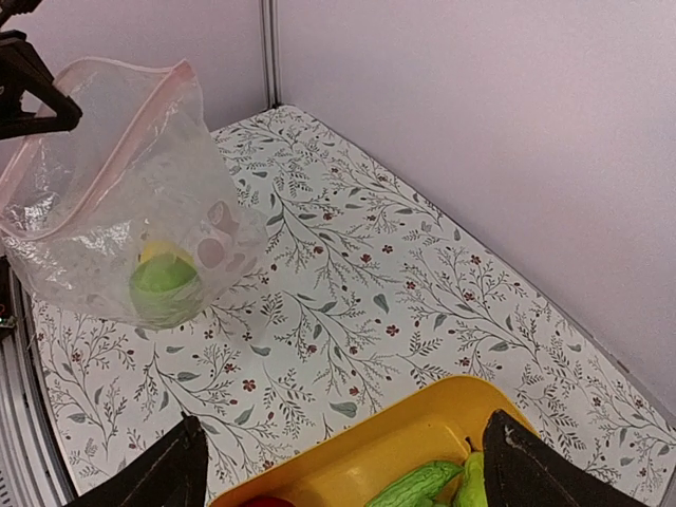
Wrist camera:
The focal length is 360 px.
> how far away is pixel (466, 220) from the camera in this shot
Give it in cm. Leave out the unit.
60.3
> Tell which is farther away: pixel (74, 174) or pixel (95, 480).
pixel (95, 480)
> For this image, determine the depth of pixel (423, 43). Give it in cm. Leave out the unit.
48.4
